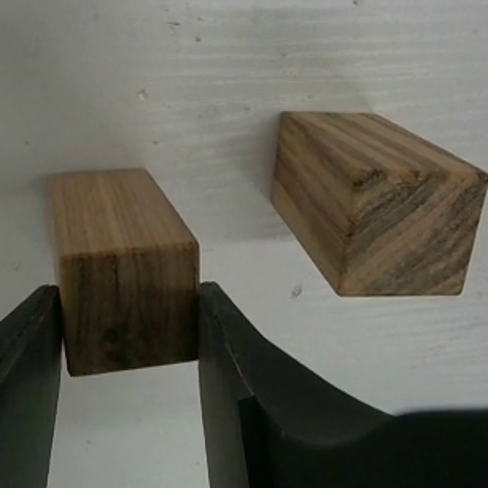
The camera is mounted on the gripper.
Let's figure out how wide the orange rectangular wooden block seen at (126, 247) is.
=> Maybe 1.1 inches.
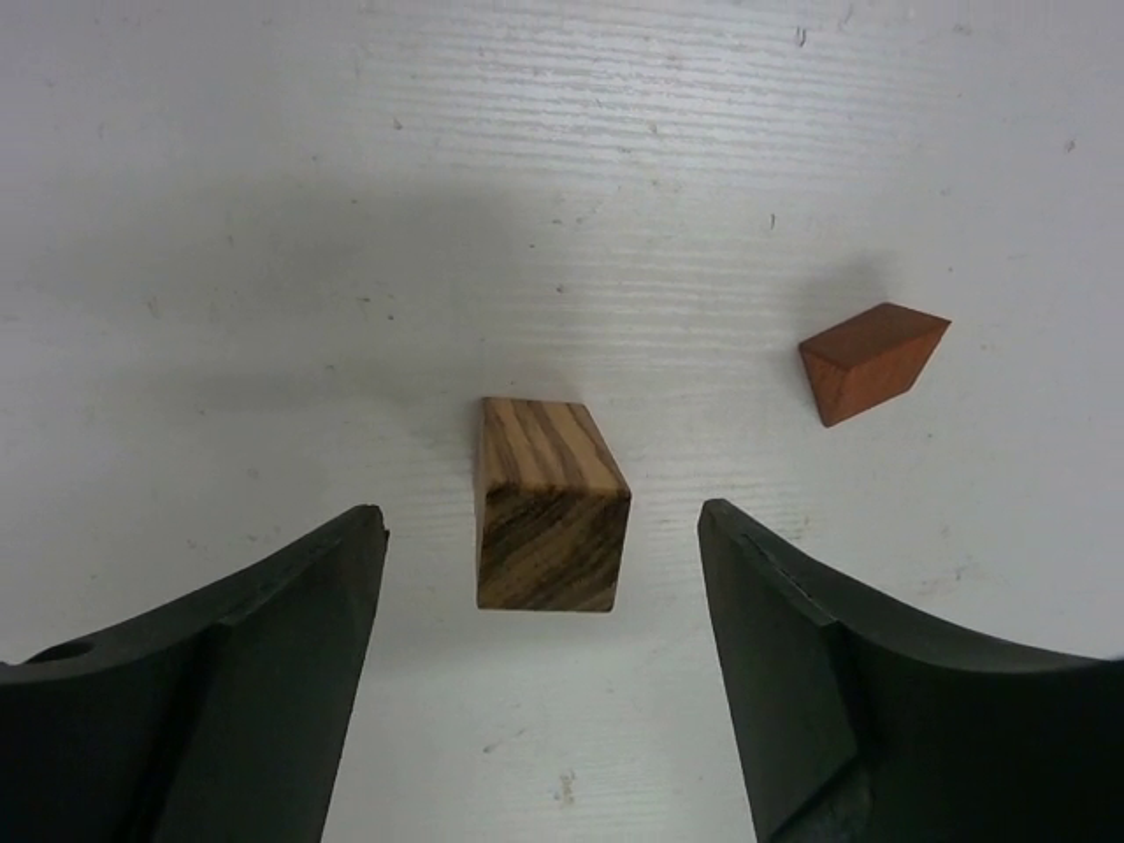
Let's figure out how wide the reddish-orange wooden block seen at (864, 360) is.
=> Maybe 1.0 inches.
